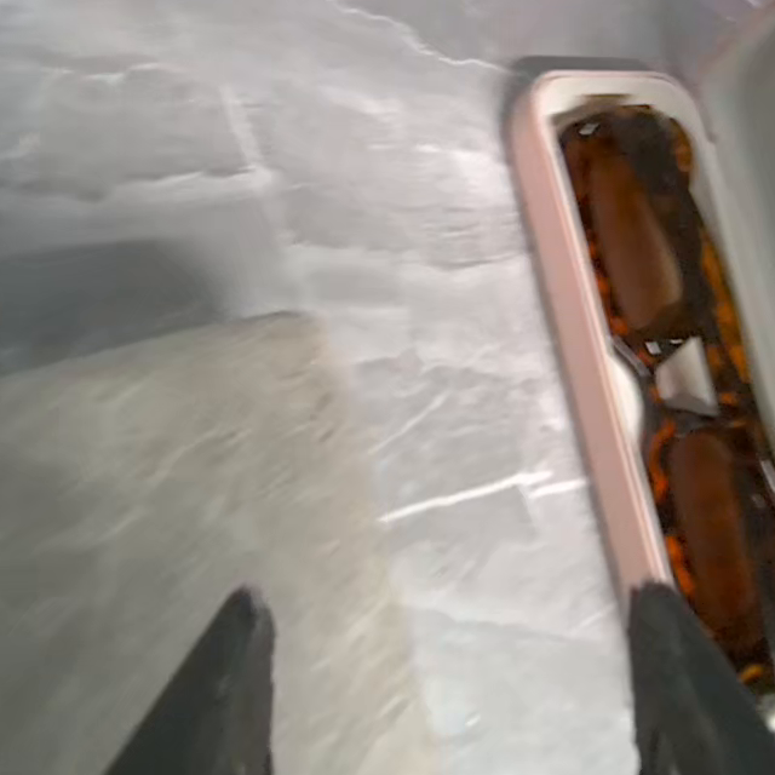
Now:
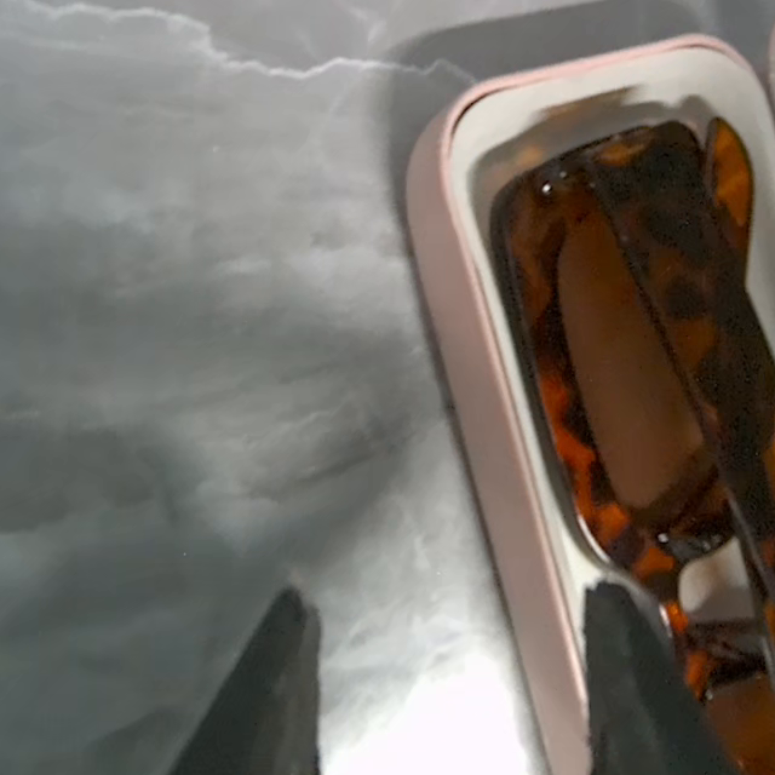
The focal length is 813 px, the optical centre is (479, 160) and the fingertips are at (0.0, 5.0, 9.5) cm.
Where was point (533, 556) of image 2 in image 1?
[585, 338]
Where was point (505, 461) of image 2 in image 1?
[568, 280]
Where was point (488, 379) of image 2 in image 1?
[559, 232]
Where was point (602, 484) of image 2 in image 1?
[614, 306]
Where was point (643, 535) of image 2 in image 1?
[638, 343]
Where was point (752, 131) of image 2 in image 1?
[691, 127]
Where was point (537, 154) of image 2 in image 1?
[580, 117]
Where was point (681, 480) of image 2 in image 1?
[659, 318]
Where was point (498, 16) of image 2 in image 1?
[553, 54]
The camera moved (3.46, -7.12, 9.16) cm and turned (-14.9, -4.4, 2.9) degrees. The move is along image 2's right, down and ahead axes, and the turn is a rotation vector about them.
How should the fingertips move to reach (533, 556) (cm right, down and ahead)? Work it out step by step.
In image 1: (585, 338)
Lens distortion: small
With the camera's turn undone = (585, 338) rotated by (14.9, 4.4, -2.9) degrees = (650, 118)
Disparity in y = 118 - 556 = -438 px
Pixels from centre = 118 - 160 = -42 px
Depth = (focal length × move down - pixels from centre × move ahead) / disparity = (813 × (-7.12) - (-42) × 9.16) / (-438) = (-5788.56 - (-384.72)) / (-438) = -5403.84 / (-438) = 12.3 cm
Right of the camera ≈ 0.8 cm
Down from the camera ≈ 5.6 cm
Offset = (right, down, depth) - fingertips = (0.8, 5.6, 12.3) - (0.0, 5.0, 9.5) = (0.8, 0.6, 2.8) cm
If I closed now, would that point be between the fingertips? no
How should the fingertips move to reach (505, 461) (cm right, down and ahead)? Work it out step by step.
In image 1: (568, 280)
Lens distortion: small
With the camera's turn undone = (568, 280) rotated by (14.9, 4.4, -2.9) degrees = (632, 61)
Disparity in y = 61 - 461 = -400 px
Pixels from centre = 61 - 160 = -99 px
Depth = (focal length × move down - pixels from centre × move ahead) / disparity = (813 × (-7.12) - (-99) × 9.16) / (-400) = (-5788.56 - (-906.84)) / (-400) = -4881.72 / (-400) = 12.2 cm
Right of the camera ≈ 0.4 cm
Down from the camera ≈ 4.2 cm
Offset = (right, down, depth) - fingertips = (0.4, 4.2, 12.2) - (0.0, 5.0, 9.5) = (0.4, -0.8, 2.7) cm
If I closed now, would that point be between the fingertips? no
